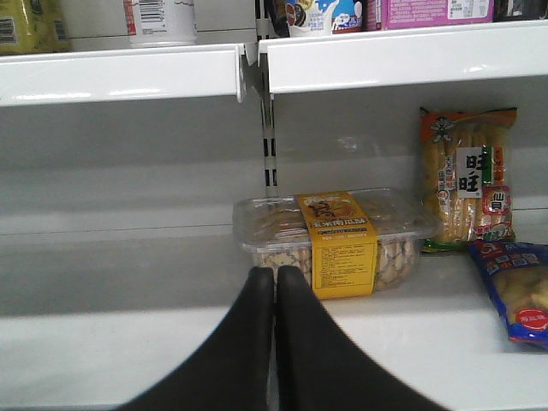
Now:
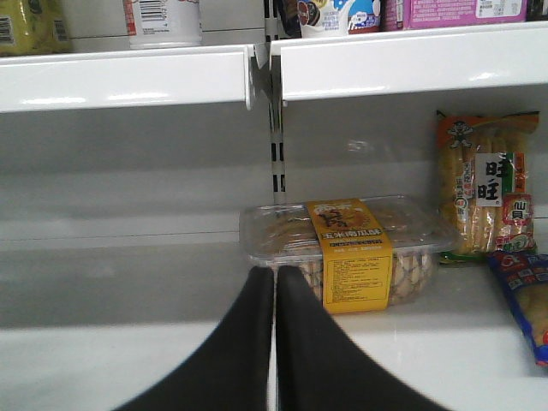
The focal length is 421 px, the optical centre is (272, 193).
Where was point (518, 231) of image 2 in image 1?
[497, 221]
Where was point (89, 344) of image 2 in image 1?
[90, 329]
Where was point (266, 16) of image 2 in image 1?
[258, 17]
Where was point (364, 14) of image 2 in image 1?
[346, 16]
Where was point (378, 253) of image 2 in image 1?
[364, 240]
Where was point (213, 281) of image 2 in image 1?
[208, 271]
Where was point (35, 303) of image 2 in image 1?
[37, 293]
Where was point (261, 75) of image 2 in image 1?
[252, 73]
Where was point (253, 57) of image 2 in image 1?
[244, 55]
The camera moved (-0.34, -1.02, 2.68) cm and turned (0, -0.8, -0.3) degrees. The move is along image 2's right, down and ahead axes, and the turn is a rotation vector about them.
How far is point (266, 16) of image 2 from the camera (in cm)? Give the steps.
In image 1: (258, 17)
Lens distortion: small
With the camera's turn undone = (258, 17) rotated by (0, 0.8, 0.3) degrees = (265, 17)
Shift in x = 265 − 266 = -1 px, too small to triangulate
Estimated depth ≈ 57.0 cm
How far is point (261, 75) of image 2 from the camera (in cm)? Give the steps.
In image 1: (252, 73)
Lens distortion: small
With the camera's turn undone = (252, 73) rotated by (0, 0.8, 0.3) degrees = (259, 73)
Shift in x = 259 − 261 = -2 px, too small to triangulate
Estimated depth ≈ 26.2 cm
